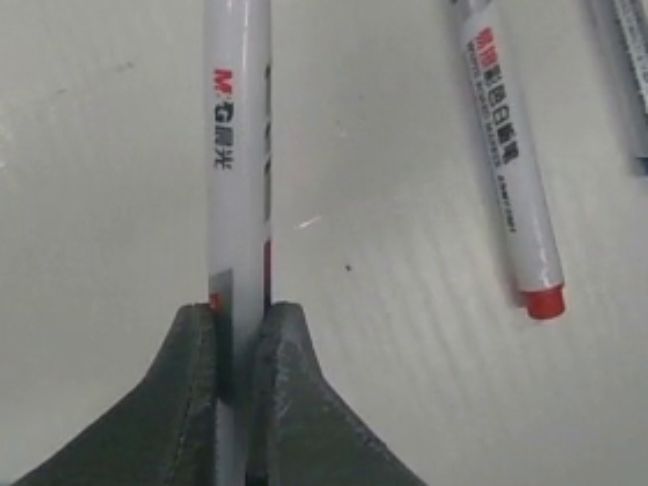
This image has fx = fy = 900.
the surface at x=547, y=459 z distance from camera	22.5 cm
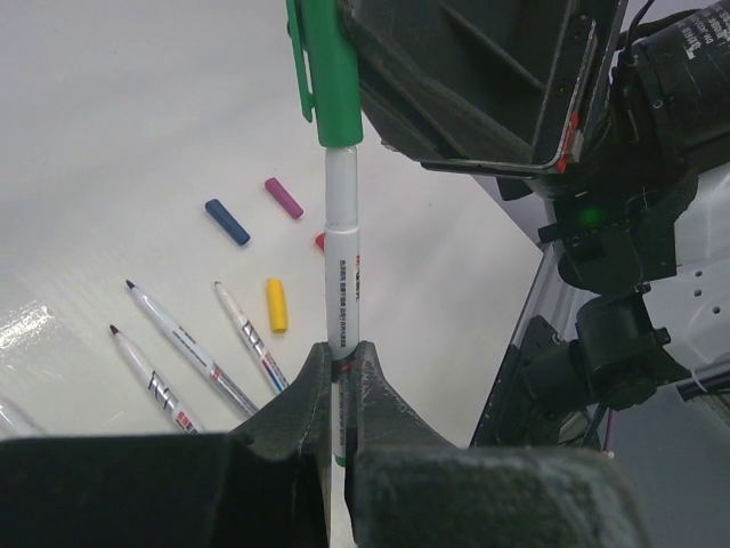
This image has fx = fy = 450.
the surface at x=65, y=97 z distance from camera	32.6 cm
